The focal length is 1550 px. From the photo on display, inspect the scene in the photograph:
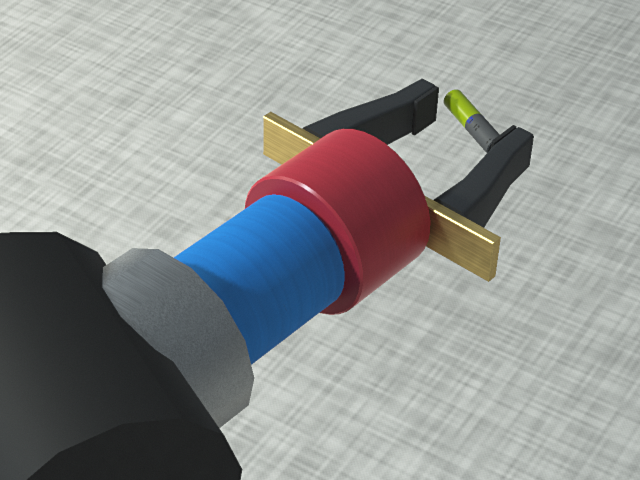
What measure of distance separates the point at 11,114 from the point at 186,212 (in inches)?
7.80

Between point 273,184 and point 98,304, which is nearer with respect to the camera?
point 98,304

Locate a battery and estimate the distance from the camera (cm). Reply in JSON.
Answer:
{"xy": [470, 118], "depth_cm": 74.7}

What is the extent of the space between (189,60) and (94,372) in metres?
0.80

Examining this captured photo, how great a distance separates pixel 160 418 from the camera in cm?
53.5

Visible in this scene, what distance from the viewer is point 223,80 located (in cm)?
129.3

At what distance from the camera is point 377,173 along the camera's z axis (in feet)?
2.19

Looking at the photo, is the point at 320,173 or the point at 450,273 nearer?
the point at 320,173

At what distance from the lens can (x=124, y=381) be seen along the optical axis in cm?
54.6

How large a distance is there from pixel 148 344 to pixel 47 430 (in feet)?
0.22

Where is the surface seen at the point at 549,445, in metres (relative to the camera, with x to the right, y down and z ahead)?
(0.146, 0.131, 0.992)

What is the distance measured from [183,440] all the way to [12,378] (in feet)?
0.21

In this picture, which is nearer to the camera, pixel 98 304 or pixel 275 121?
pixel 98 304

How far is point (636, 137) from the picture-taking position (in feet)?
3.99

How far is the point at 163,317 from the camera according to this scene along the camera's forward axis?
0.59 meters

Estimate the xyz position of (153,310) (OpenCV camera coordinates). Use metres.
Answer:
(-0.063, 0.027, 0.589)

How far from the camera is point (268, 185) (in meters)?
0.67

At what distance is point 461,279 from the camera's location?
110.7cm
